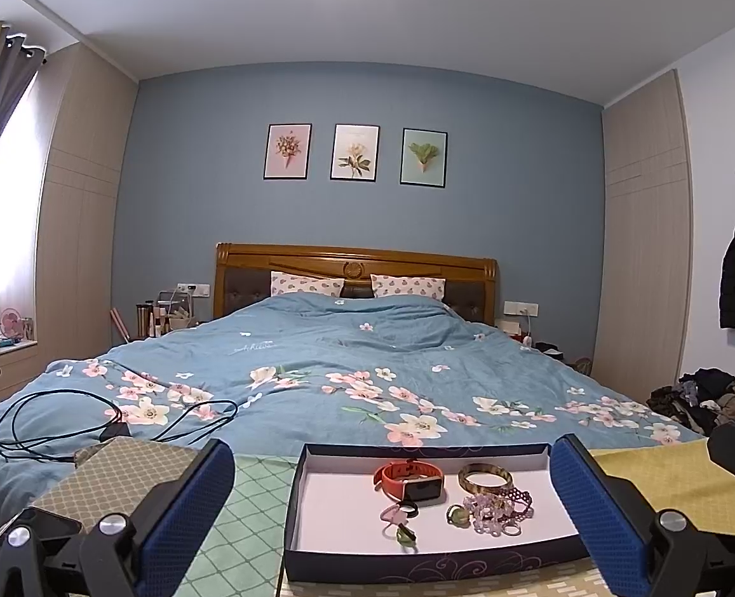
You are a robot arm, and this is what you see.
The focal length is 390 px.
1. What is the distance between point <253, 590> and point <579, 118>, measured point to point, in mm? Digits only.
3271
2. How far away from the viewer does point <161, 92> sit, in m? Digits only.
2.487
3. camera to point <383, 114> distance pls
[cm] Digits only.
249.7
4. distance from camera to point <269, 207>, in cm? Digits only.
253.3
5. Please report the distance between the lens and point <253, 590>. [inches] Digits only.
8.4
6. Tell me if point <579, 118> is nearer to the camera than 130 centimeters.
No
